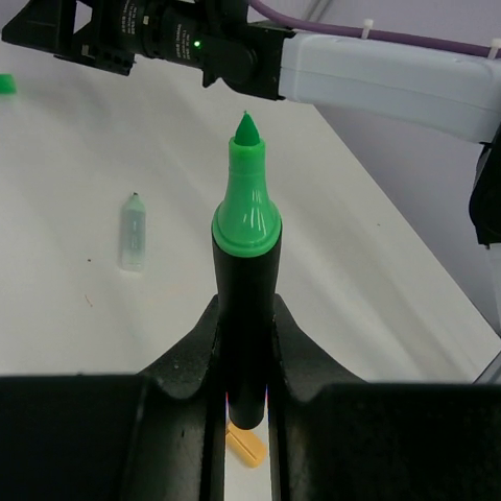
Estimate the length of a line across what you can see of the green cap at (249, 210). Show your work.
Physical span ≈ 2.5 cm
Opposite edges: (240, 256), (264, 142)
Span in the image = √((264 - 240)² + (256 - 142)²) = 116 px
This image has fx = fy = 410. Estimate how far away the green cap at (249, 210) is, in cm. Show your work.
Distance = focal length × physical span / span in the image = 410 × 2.5 / 116 = 8.8 cm
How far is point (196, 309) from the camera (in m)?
0.434
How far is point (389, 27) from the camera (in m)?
0.754
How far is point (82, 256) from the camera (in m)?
0.406
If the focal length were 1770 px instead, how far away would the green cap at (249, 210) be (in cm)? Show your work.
Distance = focal length × physical span / span in the image = 1770 × 2.5 / 116 = 38.1 cm
